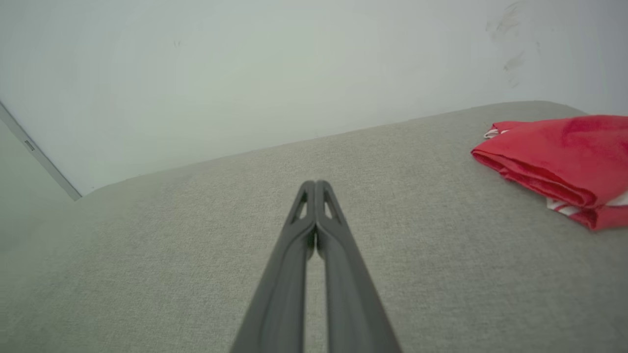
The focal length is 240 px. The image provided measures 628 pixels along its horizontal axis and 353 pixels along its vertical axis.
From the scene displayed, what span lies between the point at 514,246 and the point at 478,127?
0.738 ft

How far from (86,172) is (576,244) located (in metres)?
1.26

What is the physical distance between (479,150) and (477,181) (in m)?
0.04

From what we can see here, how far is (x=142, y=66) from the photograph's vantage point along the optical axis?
0.62 metres

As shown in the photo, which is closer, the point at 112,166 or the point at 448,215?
the point at 448,215

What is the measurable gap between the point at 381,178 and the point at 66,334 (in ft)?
1.27

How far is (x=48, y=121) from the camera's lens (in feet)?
2.51

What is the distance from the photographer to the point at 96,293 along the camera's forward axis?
266 mm

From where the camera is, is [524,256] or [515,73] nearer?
[524,256]

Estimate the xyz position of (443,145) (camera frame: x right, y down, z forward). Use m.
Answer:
(0.182, -0.039, 0.330)

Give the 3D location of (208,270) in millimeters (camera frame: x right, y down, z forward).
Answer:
(-107, 101, 248)

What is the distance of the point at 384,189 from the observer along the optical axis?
28.1 cm

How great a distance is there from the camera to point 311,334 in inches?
6.98

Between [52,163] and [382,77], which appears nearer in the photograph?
[382,77]

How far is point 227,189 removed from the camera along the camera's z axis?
37.7cm

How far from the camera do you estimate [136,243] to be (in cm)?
32.1

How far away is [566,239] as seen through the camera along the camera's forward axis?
181mm
